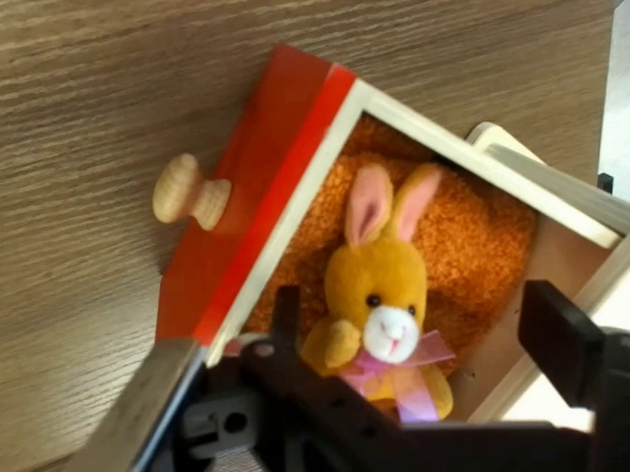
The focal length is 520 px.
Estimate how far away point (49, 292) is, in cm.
22.7
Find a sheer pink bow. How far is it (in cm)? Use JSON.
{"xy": [369, 370], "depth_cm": 17.1}
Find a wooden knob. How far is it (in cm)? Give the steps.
Location: (187, 195)
Edges: (157, 182), (225, 204)
Span in pixels = √((225 − 157)² + (204 − 182)²) = 71 px
True span ≈ 2.2 cm
Distance = focal length × true span / span in pixels = 520 × 2.2 / 71 = 16.1 cm
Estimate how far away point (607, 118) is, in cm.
114.3
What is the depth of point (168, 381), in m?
0.103
